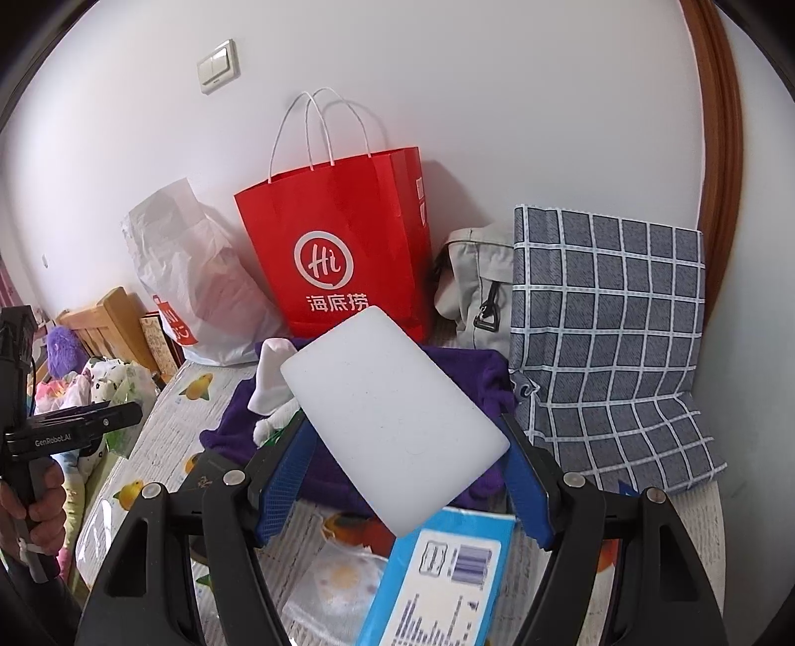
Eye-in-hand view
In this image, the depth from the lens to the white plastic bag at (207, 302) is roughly 386 millimetres.
